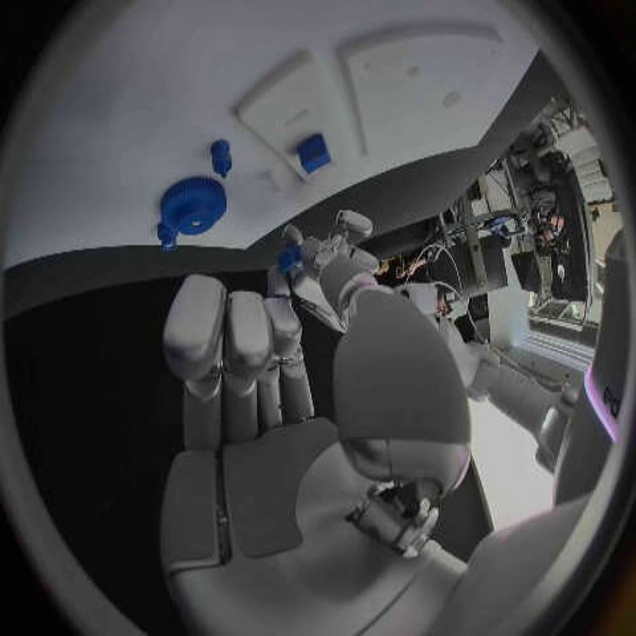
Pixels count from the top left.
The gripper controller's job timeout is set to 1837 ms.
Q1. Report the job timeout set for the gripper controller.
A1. 1837 ms

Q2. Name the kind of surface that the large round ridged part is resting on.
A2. A white tabletop

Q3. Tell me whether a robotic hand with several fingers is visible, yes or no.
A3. Yes

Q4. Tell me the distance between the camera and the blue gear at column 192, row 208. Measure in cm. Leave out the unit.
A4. 11.5

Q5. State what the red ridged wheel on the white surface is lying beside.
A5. The ridged wheel is blue, not red; it lies beside small blue parts.

